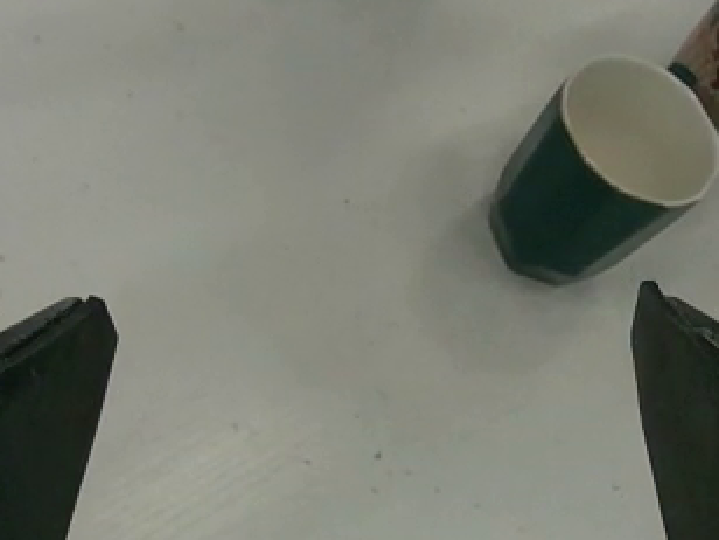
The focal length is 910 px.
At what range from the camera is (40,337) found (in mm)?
135

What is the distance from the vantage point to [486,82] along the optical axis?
0.544 meters

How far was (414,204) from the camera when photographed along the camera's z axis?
492 mm

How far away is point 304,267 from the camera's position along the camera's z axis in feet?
1.501

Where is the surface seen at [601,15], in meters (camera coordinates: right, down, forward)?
(0.164, -0.172, 0.599)

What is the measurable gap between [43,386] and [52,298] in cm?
30.1

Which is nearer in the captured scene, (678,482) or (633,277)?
(678,482)

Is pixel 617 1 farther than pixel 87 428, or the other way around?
pixel 617 1

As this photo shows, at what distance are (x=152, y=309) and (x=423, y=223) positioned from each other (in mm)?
149

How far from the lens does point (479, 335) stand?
467 mm

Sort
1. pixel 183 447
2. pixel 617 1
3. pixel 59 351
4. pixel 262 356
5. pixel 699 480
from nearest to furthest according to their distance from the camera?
pixel 699 480 → pixel 59 351 → pixel 183 447 → pixel 262 356 → pixel 617 1

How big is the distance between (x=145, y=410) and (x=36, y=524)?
284 mm

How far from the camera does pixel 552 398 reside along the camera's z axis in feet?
1.521

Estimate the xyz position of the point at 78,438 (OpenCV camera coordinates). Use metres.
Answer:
(-0.043, 0.026, 0.144)

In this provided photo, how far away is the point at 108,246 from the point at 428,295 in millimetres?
159

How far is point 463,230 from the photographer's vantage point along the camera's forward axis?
0.492 metres

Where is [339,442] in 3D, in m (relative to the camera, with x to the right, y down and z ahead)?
(-0.009, 0.078, 0.424)

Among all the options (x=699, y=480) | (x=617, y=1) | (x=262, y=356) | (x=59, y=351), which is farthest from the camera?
(x=617, y=1)

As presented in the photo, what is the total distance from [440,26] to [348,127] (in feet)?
0.341

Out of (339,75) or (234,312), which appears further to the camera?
(339,75)

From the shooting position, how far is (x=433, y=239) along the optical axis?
0.485m

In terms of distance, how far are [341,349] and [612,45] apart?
296 millimetres

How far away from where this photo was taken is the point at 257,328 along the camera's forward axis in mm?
437
